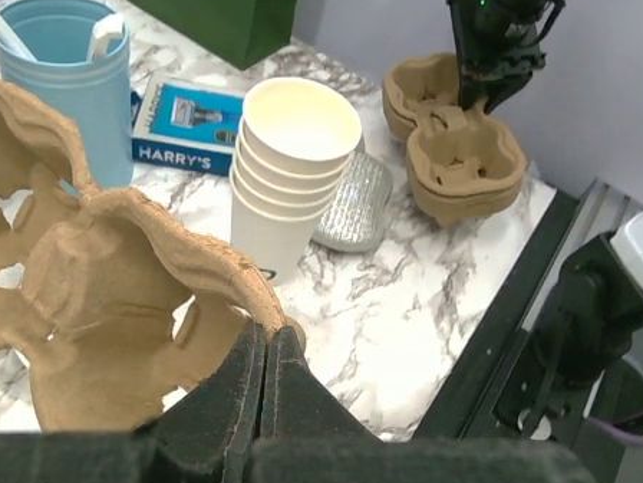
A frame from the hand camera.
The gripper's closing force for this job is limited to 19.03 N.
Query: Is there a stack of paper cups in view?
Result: Yes, there is.
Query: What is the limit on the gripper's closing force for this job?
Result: The gripper's closing force is limited to 19.03 N.
Query: What depth does the camera see the carrier at 76,256 at, in millimeters?
Result: From the lens, the carrier at 76,256 is about 188 millimetres away.
Query: How far is it from the point at 187,98 over to the carrier at 76,256, in millimeters?
Result: Measured in 3D, the distance from the point at 187,98 to the carrier at 76,256 is 474 millimetres.
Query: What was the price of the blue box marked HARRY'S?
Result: The photo cannot show that.
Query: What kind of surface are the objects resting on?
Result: A white and grey marble-patterned surface.
